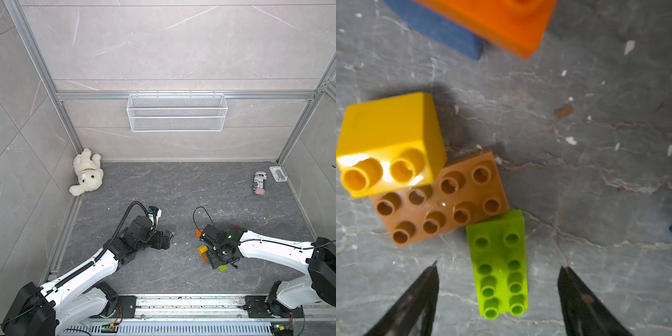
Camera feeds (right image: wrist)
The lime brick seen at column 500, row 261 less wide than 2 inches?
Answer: yep
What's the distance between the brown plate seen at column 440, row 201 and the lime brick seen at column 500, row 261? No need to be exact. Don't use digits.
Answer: two inches
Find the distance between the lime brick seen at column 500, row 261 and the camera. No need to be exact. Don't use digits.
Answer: four inches
